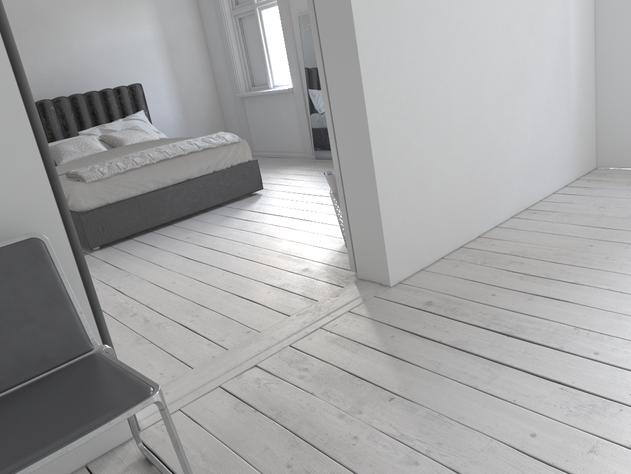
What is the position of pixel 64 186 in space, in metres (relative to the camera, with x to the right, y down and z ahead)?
(-1.92, -0.37, 4.18)

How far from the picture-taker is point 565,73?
3.53m

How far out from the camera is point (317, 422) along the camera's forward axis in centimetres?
177

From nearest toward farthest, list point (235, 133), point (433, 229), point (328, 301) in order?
point (328, 301) < point (433, 229) < point (235, 133)

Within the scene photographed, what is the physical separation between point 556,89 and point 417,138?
140 centimetres

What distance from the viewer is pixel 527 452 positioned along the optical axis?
150 centimetres

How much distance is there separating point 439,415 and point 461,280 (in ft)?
3.28

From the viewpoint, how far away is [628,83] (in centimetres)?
366

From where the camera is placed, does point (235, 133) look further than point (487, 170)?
Yes

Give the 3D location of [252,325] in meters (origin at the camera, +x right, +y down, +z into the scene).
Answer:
(-0.29, 0.42, 2.52)

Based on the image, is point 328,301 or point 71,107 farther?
point 71,107

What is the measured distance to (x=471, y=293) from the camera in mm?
2450

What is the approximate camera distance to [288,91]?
621 centimetres

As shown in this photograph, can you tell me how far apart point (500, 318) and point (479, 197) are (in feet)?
3.39

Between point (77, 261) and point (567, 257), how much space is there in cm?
217

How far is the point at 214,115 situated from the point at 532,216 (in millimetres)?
5237

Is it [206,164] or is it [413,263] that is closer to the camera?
[413,263]

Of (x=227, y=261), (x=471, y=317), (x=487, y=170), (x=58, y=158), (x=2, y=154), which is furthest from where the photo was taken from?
(x=58, y=158)

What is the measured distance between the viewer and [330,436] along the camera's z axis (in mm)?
1692

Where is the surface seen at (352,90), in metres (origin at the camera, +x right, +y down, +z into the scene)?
(0.16, -0.64, 2.42)

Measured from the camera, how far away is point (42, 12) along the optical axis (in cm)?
597

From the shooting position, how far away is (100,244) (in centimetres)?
416

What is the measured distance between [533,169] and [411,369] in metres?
1.97
